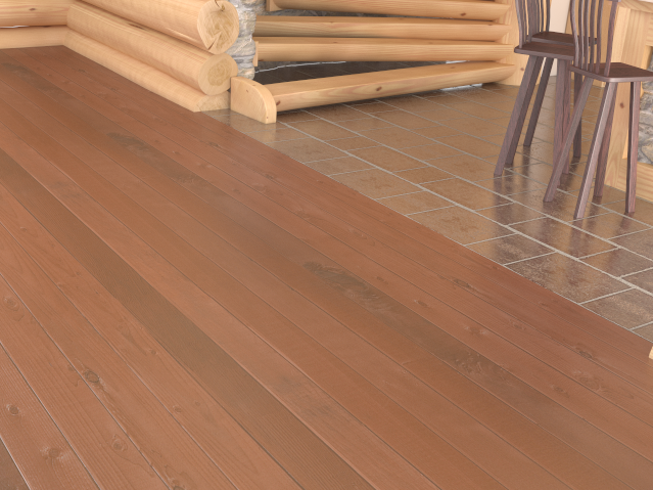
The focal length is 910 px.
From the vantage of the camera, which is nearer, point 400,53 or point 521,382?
point 521,382

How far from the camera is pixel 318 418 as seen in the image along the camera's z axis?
10.9 ft

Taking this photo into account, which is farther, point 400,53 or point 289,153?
point 400,53

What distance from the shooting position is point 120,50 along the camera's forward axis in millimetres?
8628

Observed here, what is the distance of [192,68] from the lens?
289 inches

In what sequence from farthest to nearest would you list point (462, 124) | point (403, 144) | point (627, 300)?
1. point (462, 124)
2. point (403, 144)
3. point (627, 300)

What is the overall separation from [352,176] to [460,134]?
1503mm

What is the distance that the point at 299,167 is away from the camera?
6.16m

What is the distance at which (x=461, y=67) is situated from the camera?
8700 millimetres

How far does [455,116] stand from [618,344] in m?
3.99

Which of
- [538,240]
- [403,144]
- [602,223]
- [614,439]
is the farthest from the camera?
[403,144]

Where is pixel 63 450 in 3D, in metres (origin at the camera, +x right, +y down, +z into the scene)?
(-0.90, 0.70, 3.06)

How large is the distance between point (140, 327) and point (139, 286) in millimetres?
419

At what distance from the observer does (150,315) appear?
4017mm

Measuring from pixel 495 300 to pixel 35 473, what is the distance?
234 cm

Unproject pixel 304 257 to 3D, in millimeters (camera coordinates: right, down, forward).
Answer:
(-118, 65, 4736)

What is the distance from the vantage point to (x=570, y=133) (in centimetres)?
562

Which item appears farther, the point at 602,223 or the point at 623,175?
the point at 623,175

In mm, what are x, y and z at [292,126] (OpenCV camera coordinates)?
(-265, -927, 7126)

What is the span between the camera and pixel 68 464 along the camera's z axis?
117 inches

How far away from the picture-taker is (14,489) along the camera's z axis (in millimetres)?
2848

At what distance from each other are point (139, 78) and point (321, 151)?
241 centimetres

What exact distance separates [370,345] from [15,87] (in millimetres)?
5155
